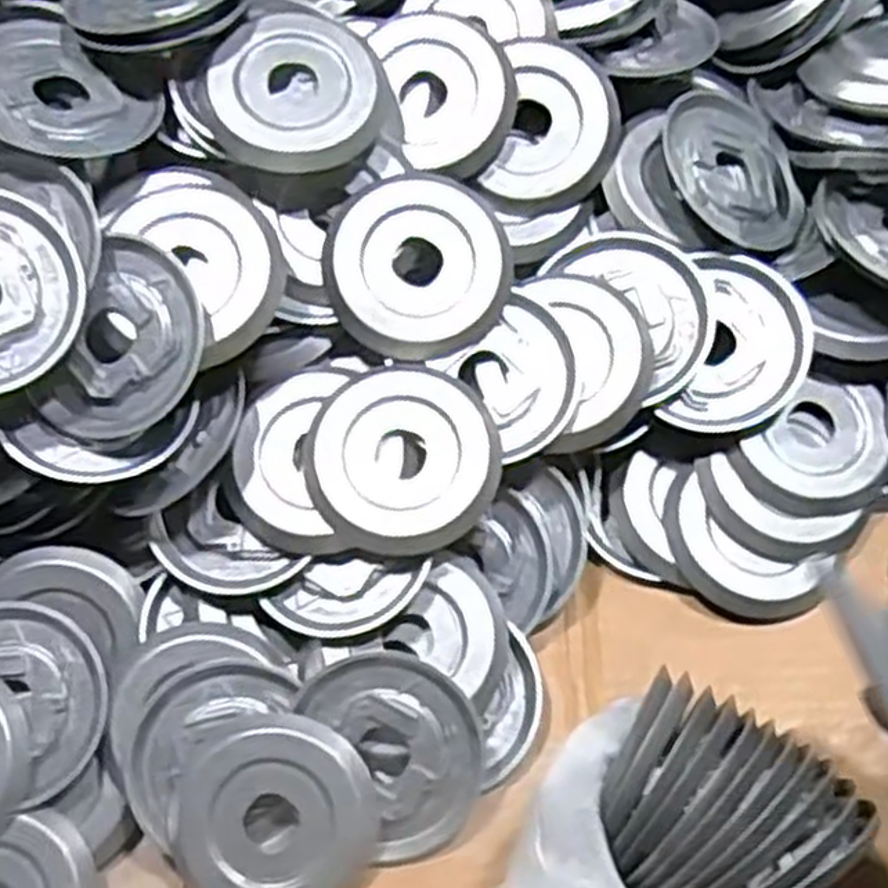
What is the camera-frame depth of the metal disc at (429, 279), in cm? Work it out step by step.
Edges: (322, 267), (513, 267)
Real size across the view ~ 8.6 cm
Size in pixels = 513 - 322 = 191 px
Focal length ~ 1050 px
Distance = focal length * real size / size in pixels = 1050 * 8.6 / 191 = 47.3 cm
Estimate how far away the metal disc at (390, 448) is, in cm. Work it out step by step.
Edges: (302, 461), (502, 461)
Real size across the view ~ 8.7 cm
Size in pixels = 502 - 302 = 200 px
Distance = focal length * real size / size in pixels = 1050 * 8.7 / 200 = 45.7 cm
